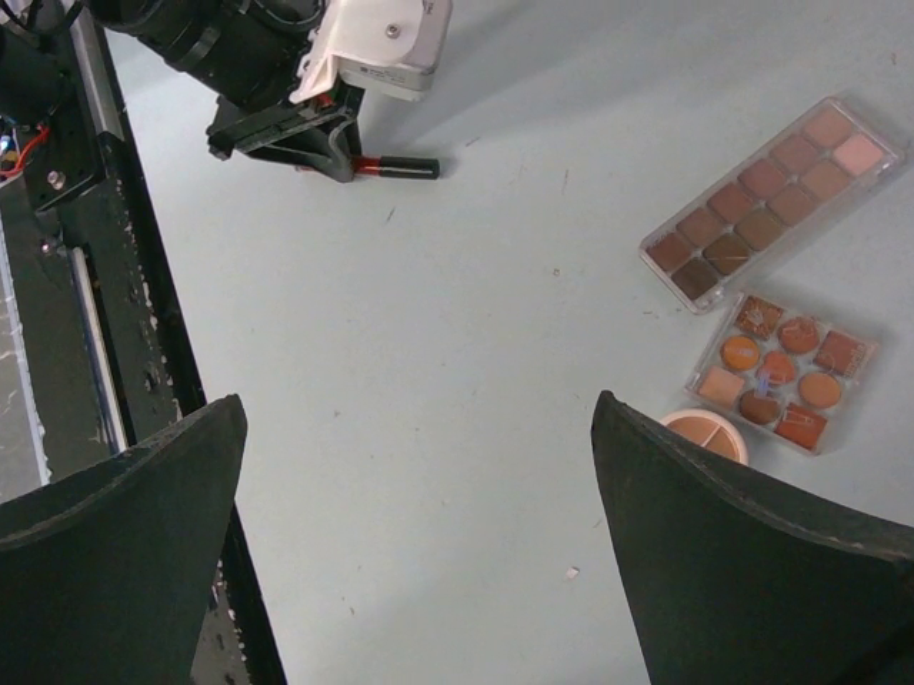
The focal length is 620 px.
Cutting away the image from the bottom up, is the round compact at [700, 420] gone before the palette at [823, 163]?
yes
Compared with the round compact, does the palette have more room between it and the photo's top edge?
no
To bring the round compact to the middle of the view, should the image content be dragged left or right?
left
